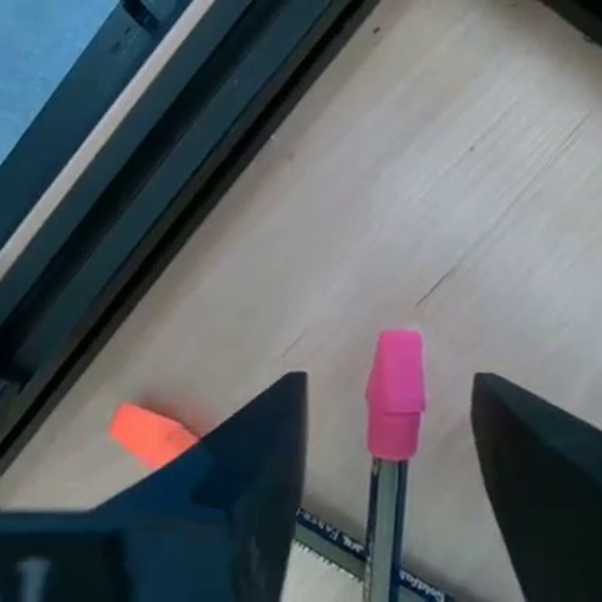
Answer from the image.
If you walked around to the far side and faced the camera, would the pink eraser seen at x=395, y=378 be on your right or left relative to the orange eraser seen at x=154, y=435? left
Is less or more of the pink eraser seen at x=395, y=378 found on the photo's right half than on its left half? more
